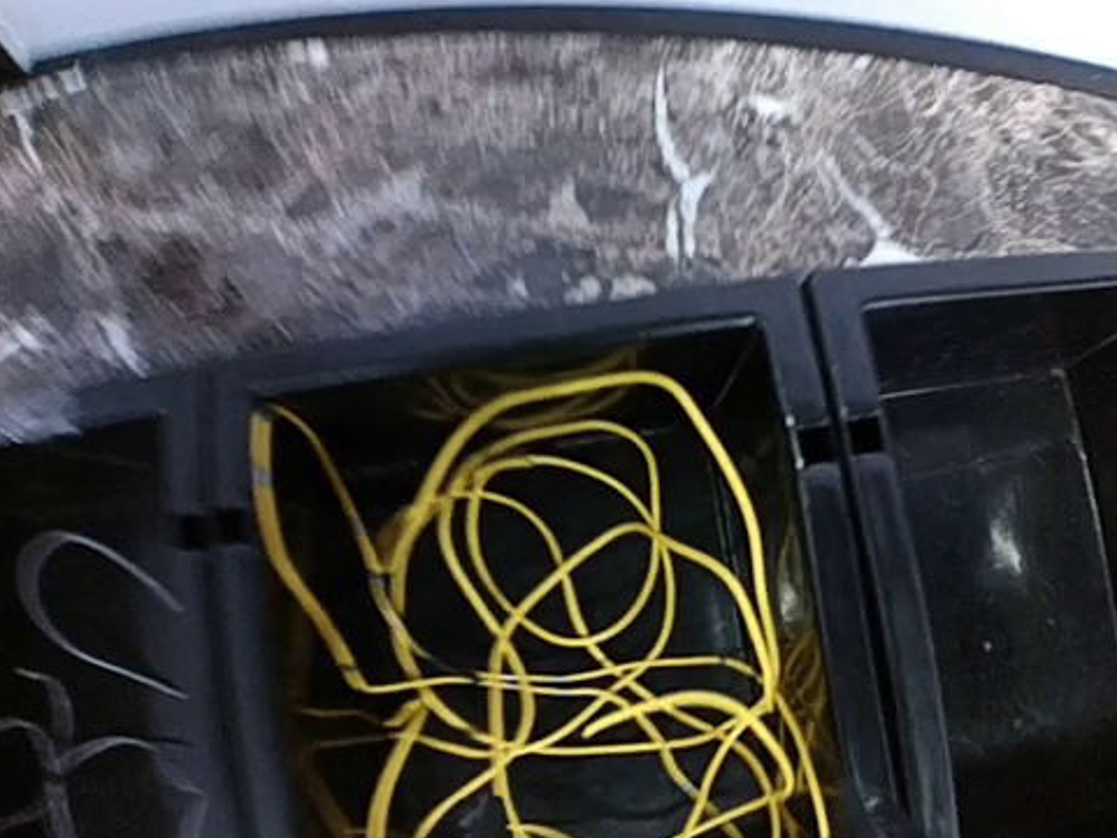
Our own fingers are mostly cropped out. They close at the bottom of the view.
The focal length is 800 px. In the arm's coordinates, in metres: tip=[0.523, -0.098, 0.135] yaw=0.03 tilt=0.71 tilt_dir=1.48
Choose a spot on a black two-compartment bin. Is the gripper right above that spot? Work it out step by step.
Black two-compartment bin: at (1057, 428)
Going straight down, the gripper lands at: (628, 733)
Offset right in the image ≈ 0.138 m
Offset up in the image ≈ 0.084 m
Image right, in the arm's axes = (cos(yaw), sin(yaw)) = (cos(0.03), sin(0.03)) = (1.000, 0.030)
Image up, in the arm's axes = (-sin(yaw), cos(yaw)) = (-0.030, 1.000)
Move = offset right × image right + offset up × image up = 0.138 × (1.000, 0.030) + 0.084 × (-0.030, 1.000) = (0.135, 0.088) m
Target = tip + move = (0.523, -0.098) + (0.135, 0.088) = (0.658, -0.010) m
Length of the move = √(0.135² + 0.088²) = 0.161 m
Lined up (within 0.02 m)? 0.161 ≥ 0.02, so no
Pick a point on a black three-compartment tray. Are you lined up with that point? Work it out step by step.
Black three-compartment tray: at (1011, 458)
Going straight down, the gripper lands at: (628, 733)
Offset right in the image ≈ 0.118 m
Offset up in the image ≈ 0.074 m
Image right, in the arm's axes = (cos(yaw), sin(yaw)) = (cos(0.03), sin(0.03)) = (1.000, 0.030)
Image up, in the arm's axes = (-sin(yaw), cos(yaw)) = (-0.030, 1.000)
Move = offset right × image right + offset up × image up = 0.118 × (1.000, 0.030) + 0.074 × (-0.030, 1.000) = (0.116, 0.078) m
Target = tip + move = (0.523, -0.098) + (0.116, 0.078) = (0.639, -0.020) m
Length of the move = √(0.116² + 0.078²) = 0.140 m
Lined up (within 0.02 m)? 0.140 ≥ 0.02, so no
